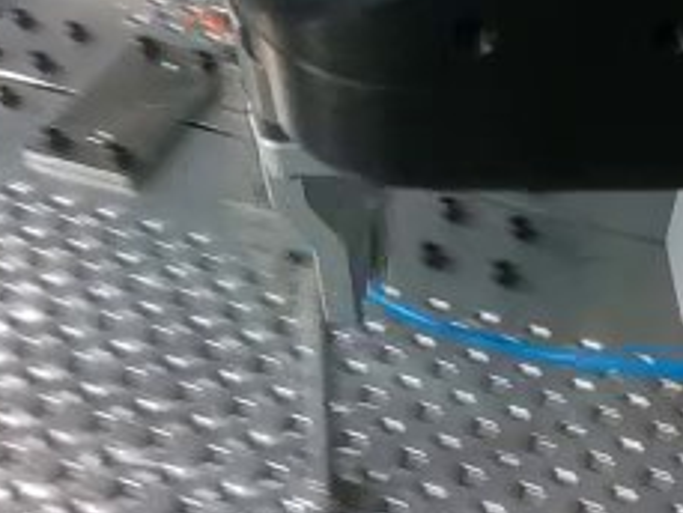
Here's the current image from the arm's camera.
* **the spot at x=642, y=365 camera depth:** 12.9 inches
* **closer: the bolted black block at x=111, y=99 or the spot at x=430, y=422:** the spot at x=430, y=422
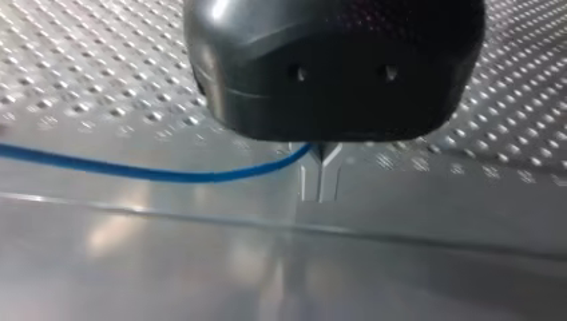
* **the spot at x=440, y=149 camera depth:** 9.3 inches
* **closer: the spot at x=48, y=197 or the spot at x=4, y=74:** the spot at x=48, y=197
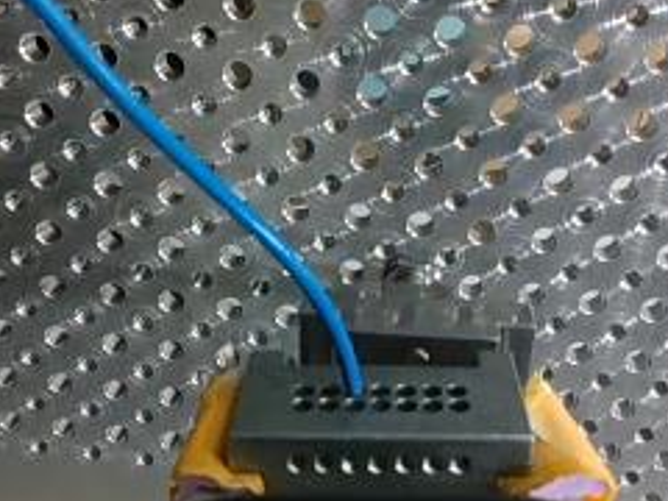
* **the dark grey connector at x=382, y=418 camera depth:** 4.5 inches
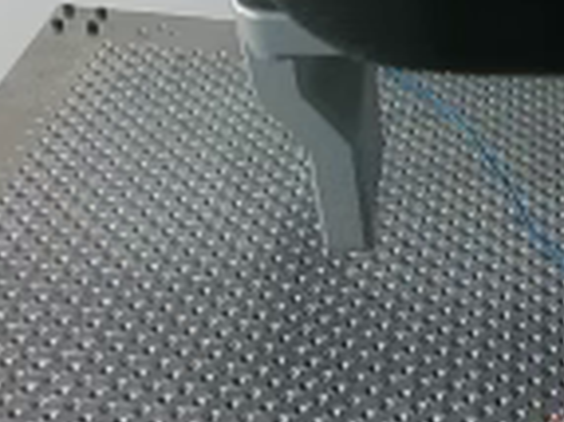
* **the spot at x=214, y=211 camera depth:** 35.1 inches
